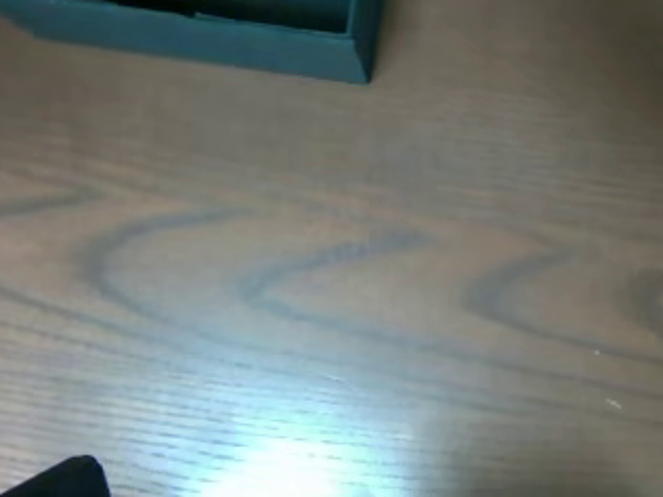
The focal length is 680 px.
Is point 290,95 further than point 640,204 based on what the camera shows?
Yes

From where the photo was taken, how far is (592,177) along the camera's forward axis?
39.3cm

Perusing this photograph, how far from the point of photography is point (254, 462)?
1.363ft

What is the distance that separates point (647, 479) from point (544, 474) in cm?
6.2

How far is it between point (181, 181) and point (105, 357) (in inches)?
4.54

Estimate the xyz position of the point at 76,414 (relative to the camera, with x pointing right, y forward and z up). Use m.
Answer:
(-0.150, 0.432, -0.100)

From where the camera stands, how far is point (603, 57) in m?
0.395

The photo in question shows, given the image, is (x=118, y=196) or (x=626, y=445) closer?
(x=626, y=445)

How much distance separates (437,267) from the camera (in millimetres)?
404

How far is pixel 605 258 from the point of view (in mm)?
390

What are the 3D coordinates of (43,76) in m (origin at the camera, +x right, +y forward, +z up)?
(-0.173, 0.444, 0.105)

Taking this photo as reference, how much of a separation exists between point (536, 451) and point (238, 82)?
286mm

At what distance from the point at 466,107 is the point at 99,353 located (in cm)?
26.6

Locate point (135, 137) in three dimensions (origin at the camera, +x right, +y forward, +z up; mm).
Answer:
(-116, 434, 67)

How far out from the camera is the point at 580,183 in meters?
0.394

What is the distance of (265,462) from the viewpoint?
16.32 inches

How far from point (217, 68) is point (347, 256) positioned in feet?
0.458

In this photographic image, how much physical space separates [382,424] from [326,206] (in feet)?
0.443

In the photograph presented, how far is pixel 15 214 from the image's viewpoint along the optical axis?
0.443 meters

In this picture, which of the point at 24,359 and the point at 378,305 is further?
the point at 24,359

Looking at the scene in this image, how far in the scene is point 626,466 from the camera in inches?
15.10
